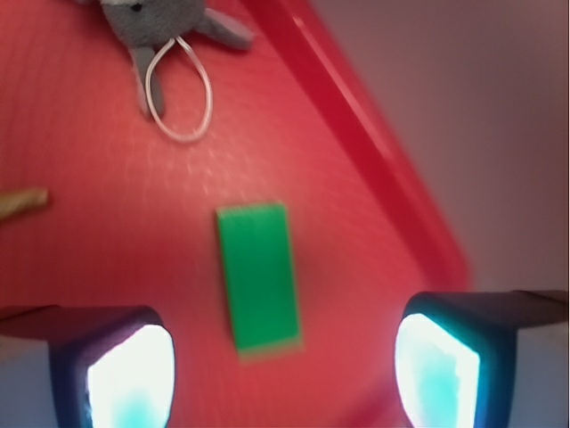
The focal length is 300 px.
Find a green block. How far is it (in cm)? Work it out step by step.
Pixel: (258, 277)
Endpoints: (250, 205), (269, 351)
Apparent size = sqrt((269 - 250)**2 + (351 - 205)**2) = 147 px
Real size ~ 7.5 cm
Distance from the camera = focal length * real size / apparent size = 300 * 7.5 / 147 = 15.3 cm
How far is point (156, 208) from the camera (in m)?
0.136
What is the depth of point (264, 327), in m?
0.146
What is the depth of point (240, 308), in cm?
14.2
